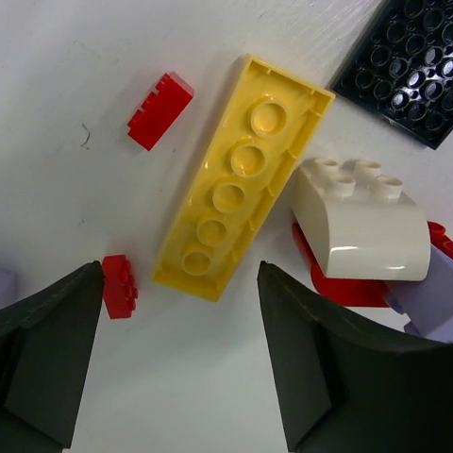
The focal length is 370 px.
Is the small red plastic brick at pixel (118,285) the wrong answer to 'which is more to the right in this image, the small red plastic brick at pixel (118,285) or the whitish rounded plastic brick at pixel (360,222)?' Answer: Yes.
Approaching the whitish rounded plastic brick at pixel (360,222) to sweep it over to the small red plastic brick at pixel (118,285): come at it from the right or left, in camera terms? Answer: Right.
